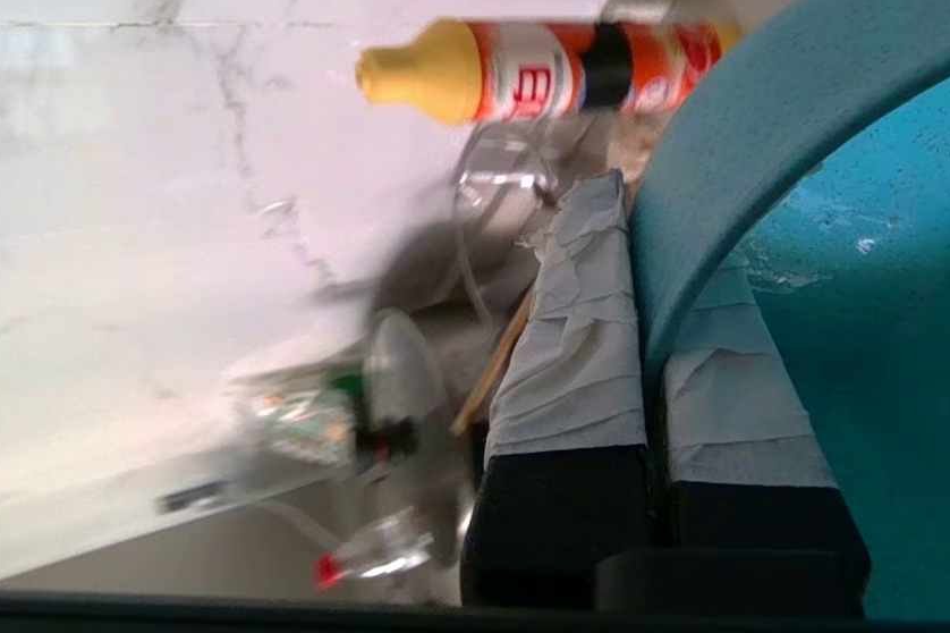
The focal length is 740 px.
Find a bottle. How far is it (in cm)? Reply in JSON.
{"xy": [516, 69], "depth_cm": 37.1}
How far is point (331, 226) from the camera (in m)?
0.634
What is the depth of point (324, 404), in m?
0.903
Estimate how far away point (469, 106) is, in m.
0.369
